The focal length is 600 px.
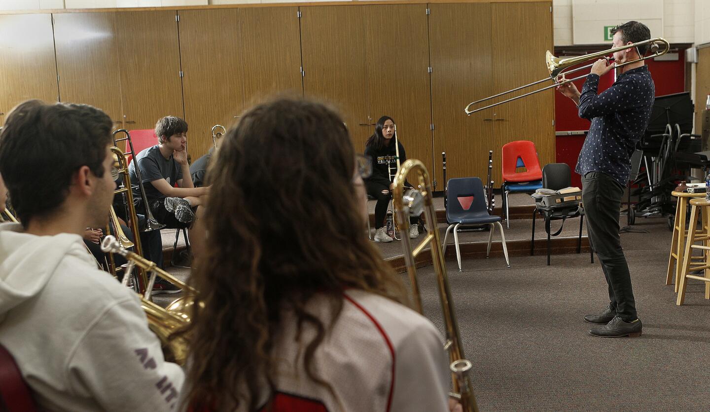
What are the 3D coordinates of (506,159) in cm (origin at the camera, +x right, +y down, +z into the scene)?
(173, -54, 688)

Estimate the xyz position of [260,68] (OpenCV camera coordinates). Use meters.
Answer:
(-1.24, -1.80, 7.88)

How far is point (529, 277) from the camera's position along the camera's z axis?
4730 millimetres

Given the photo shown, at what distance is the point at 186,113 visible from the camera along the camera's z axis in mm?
7793

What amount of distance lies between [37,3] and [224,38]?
2511 mm

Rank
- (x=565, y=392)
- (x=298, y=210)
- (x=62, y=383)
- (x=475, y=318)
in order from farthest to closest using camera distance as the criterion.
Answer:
(x=475, y=318) > (x=565, y=392) > (x=62, y=383) > (x=298, y=210)

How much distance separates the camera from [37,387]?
0.91 m

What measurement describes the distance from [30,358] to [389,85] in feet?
24.1

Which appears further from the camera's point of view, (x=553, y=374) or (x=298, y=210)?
(x=553, y=374)

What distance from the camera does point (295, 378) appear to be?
2.20ft

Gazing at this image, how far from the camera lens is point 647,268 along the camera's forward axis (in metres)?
4.79

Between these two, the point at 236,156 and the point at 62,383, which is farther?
the point at 62,383

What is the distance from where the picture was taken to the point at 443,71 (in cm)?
800

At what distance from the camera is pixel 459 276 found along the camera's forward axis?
4.89m

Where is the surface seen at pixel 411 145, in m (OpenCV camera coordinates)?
(0.76, -0.81, 8.01)

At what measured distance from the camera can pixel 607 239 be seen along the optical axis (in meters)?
3.03

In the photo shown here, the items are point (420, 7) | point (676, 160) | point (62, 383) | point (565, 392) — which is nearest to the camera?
point (62, 383)

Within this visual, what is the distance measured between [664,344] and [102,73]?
703 centimetres

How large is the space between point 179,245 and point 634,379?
4.11 m

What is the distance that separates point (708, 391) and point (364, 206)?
2.40 m

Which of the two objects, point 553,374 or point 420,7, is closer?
point 553,374

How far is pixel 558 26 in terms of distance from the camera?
866cm

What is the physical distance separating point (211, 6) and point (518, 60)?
4.09 metres
